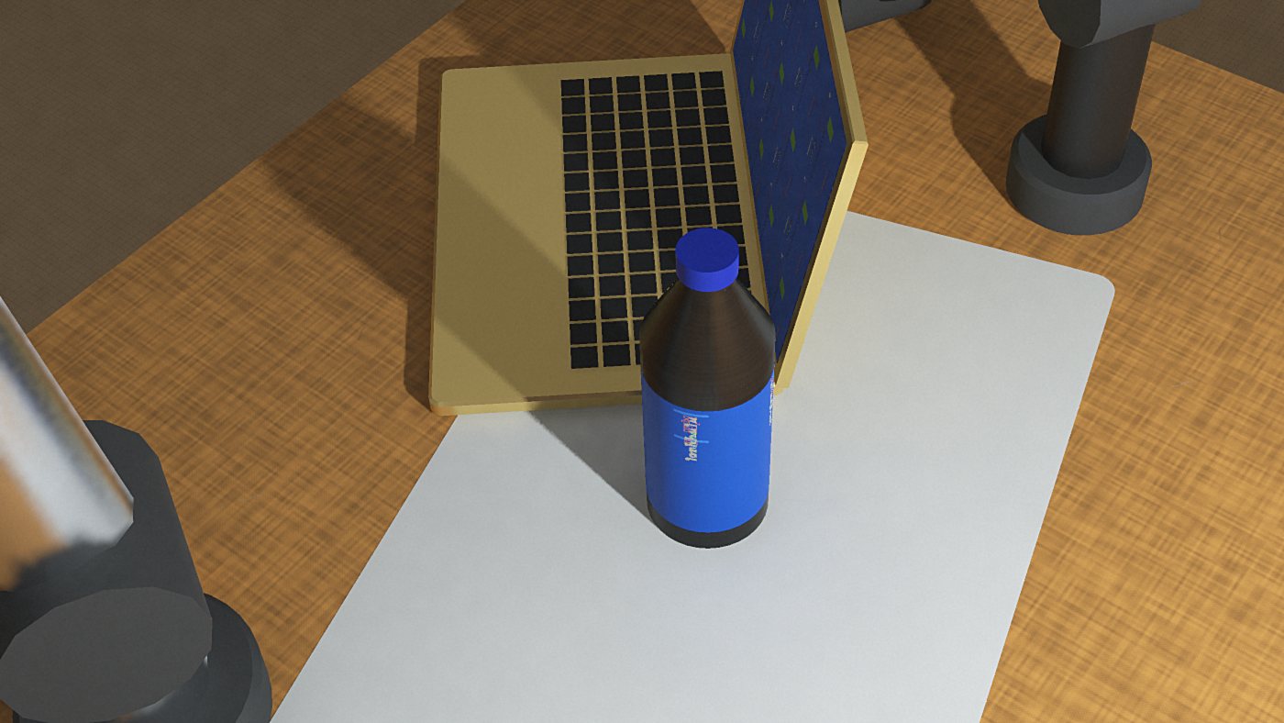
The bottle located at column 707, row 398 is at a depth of 86 centimetres.
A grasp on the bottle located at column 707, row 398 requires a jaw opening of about 7 centimetres.
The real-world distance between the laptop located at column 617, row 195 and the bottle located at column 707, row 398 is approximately 29 centimetres.
